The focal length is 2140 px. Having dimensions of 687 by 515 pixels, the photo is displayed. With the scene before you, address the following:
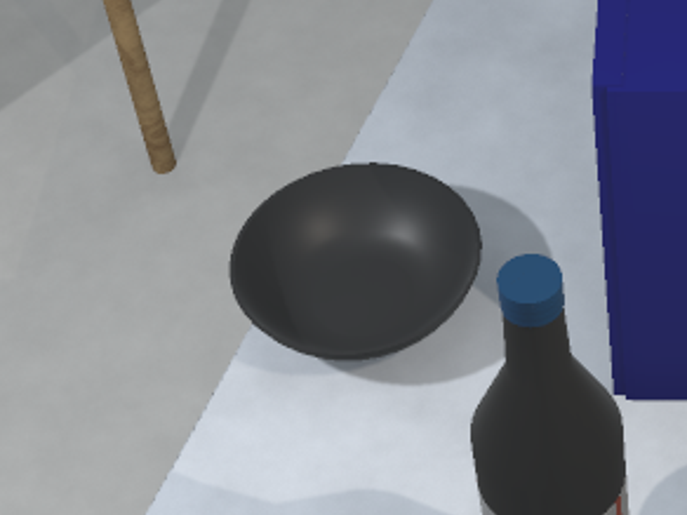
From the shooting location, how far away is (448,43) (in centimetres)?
152.3

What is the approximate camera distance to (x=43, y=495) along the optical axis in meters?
2.13

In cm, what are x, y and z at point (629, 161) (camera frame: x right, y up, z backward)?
(15.3, 5.1, -113.5)

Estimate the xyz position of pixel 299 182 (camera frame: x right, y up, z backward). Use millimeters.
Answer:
(-28, 49, -1391)

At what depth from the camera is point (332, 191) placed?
139.9cm

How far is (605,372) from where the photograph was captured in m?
1.31

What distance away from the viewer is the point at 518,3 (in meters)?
1.54

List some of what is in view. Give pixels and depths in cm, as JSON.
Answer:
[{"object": "bottle", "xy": [554, 492], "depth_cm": 103.4}]

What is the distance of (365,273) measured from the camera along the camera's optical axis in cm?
138.4

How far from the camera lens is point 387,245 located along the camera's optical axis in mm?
1397

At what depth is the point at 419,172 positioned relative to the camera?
4.533 feet
